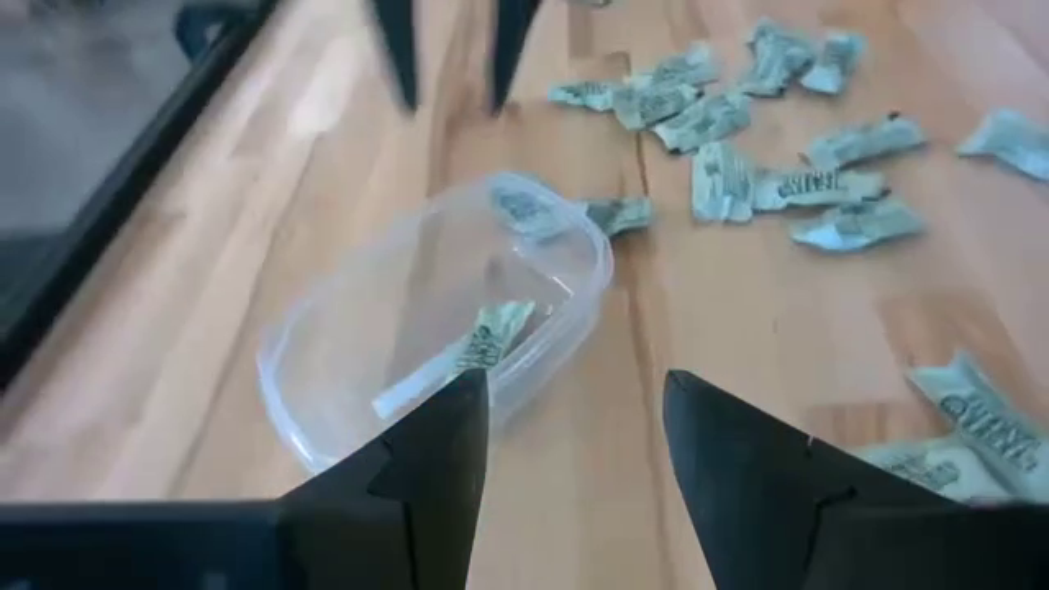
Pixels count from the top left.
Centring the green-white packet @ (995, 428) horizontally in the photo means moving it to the left.
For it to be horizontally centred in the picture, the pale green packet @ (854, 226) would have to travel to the left.
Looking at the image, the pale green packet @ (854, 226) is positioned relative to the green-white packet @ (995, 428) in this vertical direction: up.
